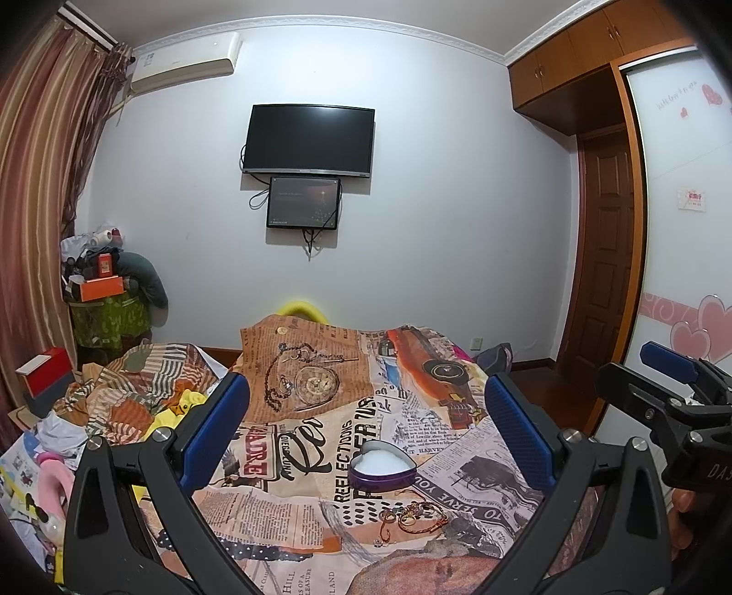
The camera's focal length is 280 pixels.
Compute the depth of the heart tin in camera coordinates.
372 millimetres.
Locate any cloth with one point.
x=481, y=476
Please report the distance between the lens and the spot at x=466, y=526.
244 millimetres.
